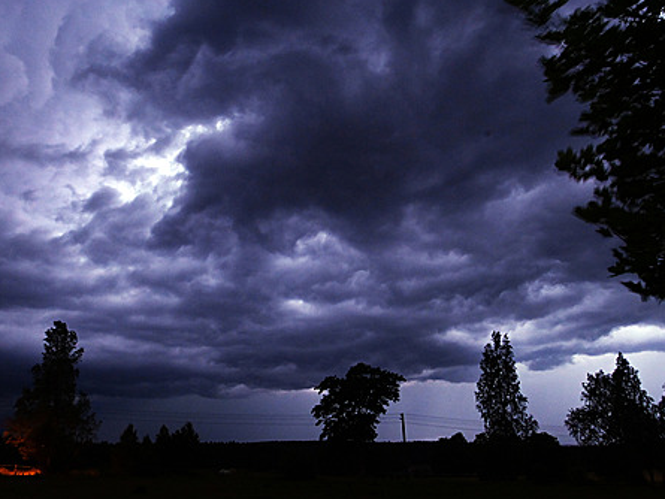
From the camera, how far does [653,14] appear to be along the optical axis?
5.29 meters

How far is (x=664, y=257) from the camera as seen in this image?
5500 mm

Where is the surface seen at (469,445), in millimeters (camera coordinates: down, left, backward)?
(25002, -17330, -65136)

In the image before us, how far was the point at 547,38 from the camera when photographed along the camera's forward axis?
578 cm

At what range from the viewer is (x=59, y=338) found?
60020mm

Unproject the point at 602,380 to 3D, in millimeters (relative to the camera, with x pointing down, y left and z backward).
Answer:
(18127, -37101, -71885)

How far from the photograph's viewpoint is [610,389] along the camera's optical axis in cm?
7016

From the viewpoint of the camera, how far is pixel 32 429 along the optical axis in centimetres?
5525

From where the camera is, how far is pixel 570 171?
6452 mm

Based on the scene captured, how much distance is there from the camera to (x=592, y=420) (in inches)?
2773

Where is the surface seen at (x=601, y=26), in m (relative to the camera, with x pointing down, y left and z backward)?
(-2.24, -2.70, -5.43)

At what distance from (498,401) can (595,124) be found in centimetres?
6734

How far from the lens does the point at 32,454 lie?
5377 cm
